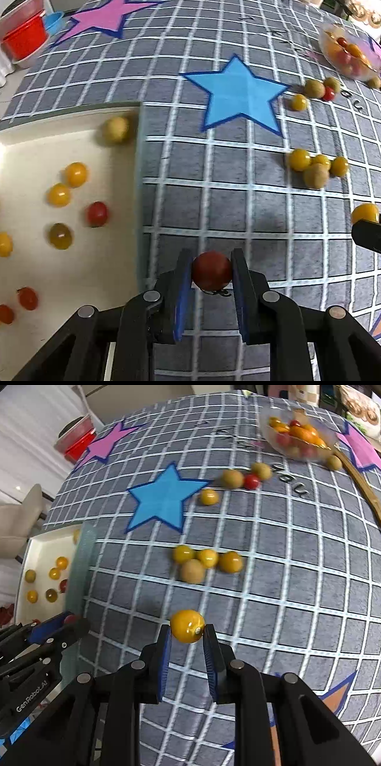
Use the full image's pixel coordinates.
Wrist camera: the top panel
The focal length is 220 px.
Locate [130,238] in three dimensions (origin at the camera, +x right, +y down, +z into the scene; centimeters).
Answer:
(-5.1, 3.9, 17.3)

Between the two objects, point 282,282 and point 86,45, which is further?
point 86,45

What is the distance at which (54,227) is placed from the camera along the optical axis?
0.155 metres

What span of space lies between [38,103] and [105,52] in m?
0.117

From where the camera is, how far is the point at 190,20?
27.7cm

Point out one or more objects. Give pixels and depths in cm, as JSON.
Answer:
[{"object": "red tomato", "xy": [211, 271], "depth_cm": 10.7}]

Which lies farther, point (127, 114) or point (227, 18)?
point (227, 18)

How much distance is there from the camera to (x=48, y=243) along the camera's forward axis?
168 mm

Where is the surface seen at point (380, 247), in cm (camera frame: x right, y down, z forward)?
(12.0, 3.6, 9.5)

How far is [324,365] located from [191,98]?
0.241 meters

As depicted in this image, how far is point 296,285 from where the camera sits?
163 mm

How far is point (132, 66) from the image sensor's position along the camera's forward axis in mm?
238

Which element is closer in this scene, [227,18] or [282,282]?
[282,282]

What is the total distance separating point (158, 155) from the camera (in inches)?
7.81

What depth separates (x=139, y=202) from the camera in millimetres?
164

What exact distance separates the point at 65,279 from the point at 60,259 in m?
0.018

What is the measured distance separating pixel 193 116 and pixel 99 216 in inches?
5.19

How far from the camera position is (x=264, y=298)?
0.239ft
